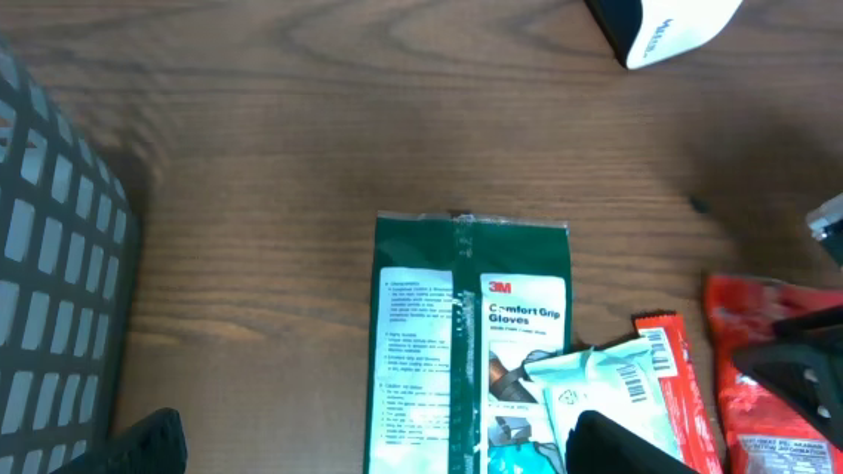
**Question:** Which side of the green packet @ (473, 294), right or left from the camera's view, can a gripper come in from sideways with no risk of bumping the orange pack @ (660, 328)?
(A) right
(B) left
**Answer:** (B)

**Question:** To shift the view from the green packet @ (473, 294) toward the orange pack @ (660, 328), should the camera pan left or right?
(A) right
(B) left
**Answer:** (A)

